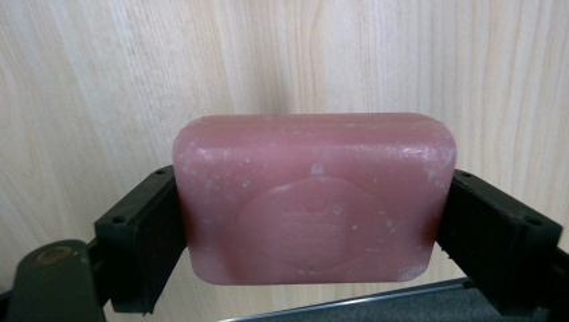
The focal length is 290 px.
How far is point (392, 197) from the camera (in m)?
0.078
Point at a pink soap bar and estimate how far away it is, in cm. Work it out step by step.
Pixel: (313, 191)
Edge pixels: (181, 200), (446, 196)
Apparent span = √((446 - 181)² + (200 - 196)²) = 265 px
Real span ≈ 7.3 cm
Distance = focal length · real span / apparent span = 290 · 7.3 / 265 = 8.0 cm
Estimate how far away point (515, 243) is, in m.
0.063
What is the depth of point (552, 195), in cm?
20.7
